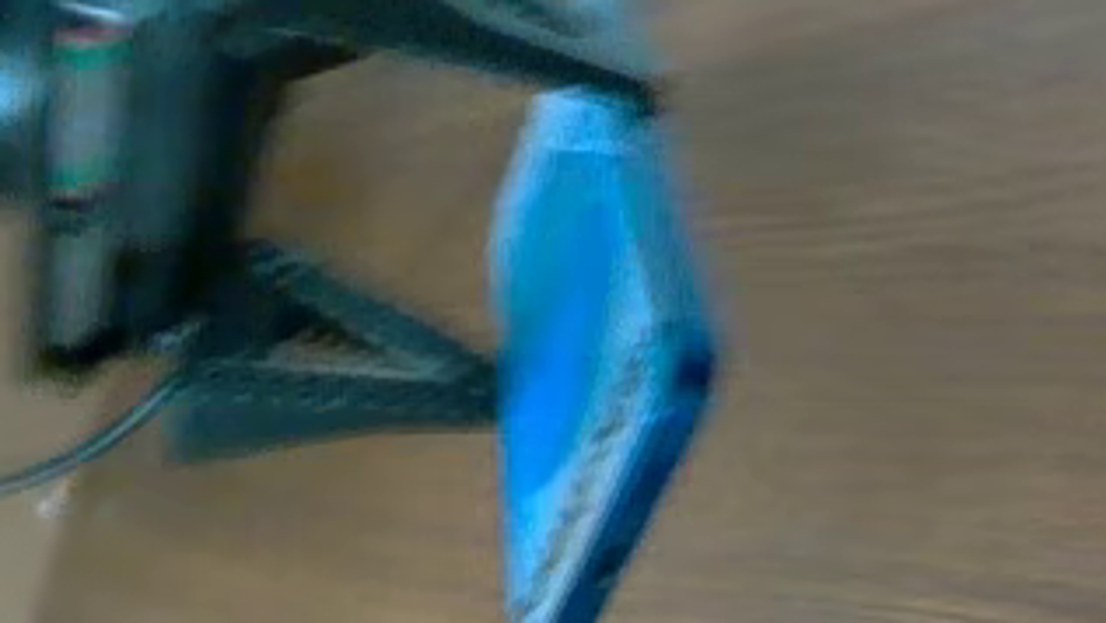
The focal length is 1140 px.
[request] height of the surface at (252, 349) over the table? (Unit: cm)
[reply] 23.9
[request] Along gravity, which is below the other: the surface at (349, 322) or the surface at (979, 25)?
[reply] surface at (979, 25)
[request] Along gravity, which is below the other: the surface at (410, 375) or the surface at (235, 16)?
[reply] surface at (410, 375)
